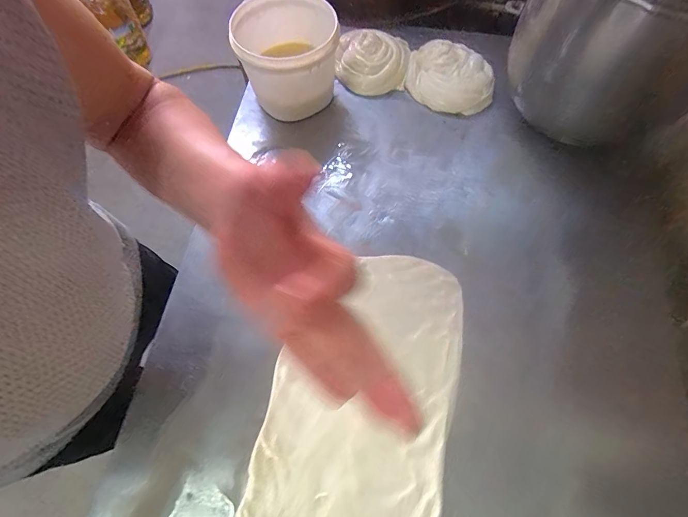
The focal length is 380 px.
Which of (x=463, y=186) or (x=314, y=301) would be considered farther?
(x=463, y=186)

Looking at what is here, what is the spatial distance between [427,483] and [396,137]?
596mm

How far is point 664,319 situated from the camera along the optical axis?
0.627 m

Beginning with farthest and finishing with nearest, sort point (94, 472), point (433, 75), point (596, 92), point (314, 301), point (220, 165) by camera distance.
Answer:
point (94, 472), point (433, 75), point (596, 92), point (220, 165), point (314, 301)

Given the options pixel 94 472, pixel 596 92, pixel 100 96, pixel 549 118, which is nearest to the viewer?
pixel 100 96

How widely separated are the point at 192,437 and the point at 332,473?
0.676ft

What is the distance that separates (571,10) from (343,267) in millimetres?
598

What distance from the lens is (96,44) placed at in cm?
33.5

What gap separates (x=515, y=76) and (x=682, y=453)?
2.347 ft

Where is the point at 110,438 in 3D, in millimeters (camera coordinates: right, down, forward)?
(-424, 326, 696)

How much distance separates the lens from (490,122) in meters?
0.760

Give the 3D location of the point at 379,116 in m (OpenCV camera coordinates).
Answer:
(0.073, -0.291, 0.787)

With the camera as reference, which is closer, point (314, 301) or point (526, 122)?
point (314, 301)

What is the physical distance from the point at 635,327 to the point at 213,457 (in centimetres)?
72.1

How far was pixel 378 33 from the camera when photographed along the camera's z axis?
0.809 metres

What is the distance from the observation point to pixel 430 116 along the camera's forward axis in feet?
2.566

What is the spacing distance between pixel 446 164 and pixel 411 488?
1.792 ft

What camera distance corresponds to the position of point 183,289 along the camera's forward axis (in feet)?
2.053

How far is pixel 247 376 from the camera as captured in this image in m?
0.590

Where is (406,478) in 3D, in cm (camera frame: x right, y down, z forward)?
(8.3, 29.3, 51.1)

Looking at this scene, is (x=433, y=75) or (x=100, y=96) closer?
(x=100, y=96)

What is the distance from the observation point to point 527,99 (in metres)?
0.713

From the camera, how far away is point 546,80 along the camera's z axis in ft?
2.190
